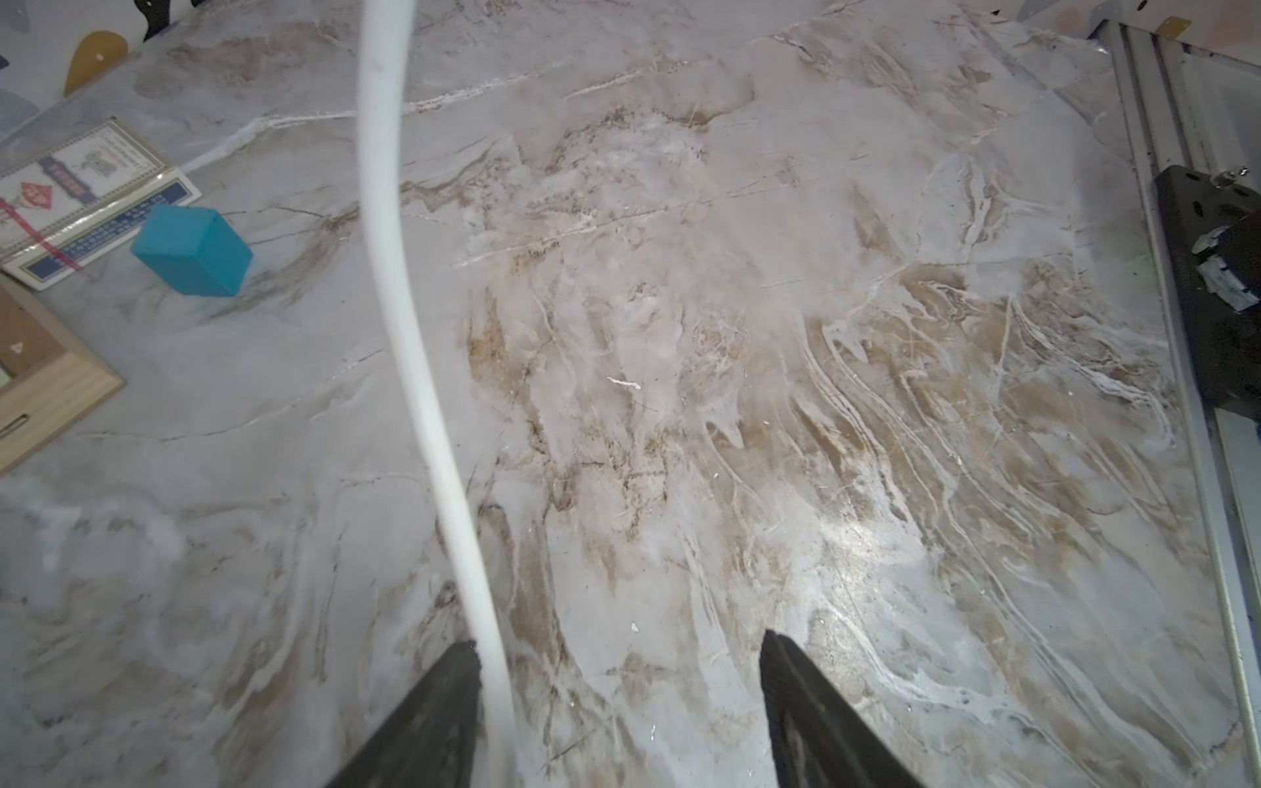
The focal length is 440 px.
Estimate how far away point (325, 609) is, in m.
0.18
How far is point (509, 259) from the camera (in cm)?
26.0
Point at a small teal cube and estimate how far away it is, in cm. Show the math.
Position in the image: (190, 247)
Endpoints: (174, 289), (216, 210)
Apparent span = √((216 − 174)² + (289 − 210)²) = 89 px
True span ≈ 4.4 cm
Distance from the camera = focal length × true span / apparent span = 440 × 4.4 / 89 = 21.8 cm
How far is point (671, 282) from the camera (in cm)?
26.3
